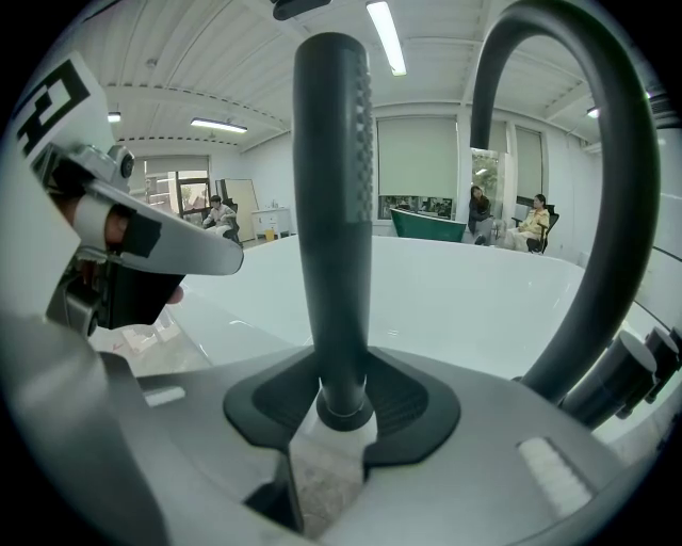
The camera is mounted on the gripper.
**Question:** What's the depth to the surface at (x=425, y=134)? In metres, please.
**Answer:** Approx. 2.20 m

**Question:** I'm checking: the surface at (x=285, y=229) further than 9 m from the camera? (yes/no)
**Answer:** No

**Question:** How far is the surface at (x=423, y=230) from me, looking through this camera? In metres, please.
**Answer:** Approx. 2.16 m

**Question:** Camera-to-surface at (x=407, y=217) range? In metres, please.
**Answer:** Approx. 2.18 m

**Question:** depth of the surface at (x=472, y=178)
In metres, please.
**Answer:** Approx. 2.15 m

**Question:** How far apart, point to point, are the surface at (x=336, y=334) and the surface at (x=423, y=230)? In metres, please.
**Answer:** Approx. 2.46 m

